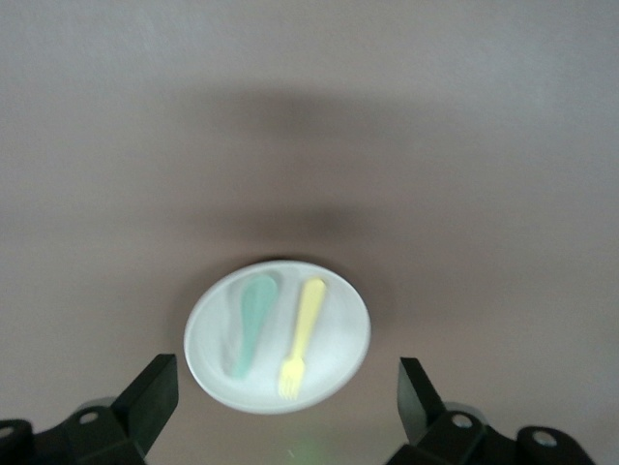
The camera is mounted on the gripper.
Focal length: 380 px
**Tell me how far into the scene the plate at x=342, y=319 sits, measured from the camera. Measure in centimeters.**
Roughly 43.1 centimeters.

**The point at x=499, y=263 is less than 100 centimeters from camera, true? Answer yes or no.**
Yes.

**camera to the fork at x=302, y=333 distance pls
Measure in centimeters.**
Close to 42.5 centimeters.

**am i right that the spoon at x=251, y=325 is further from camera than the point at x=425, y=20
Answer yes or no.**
Yes.

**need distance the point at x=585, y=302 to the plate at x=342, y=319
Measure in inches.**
~13.7 inches

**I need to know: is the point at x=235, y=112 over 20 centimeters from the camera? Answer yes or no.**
Yes.

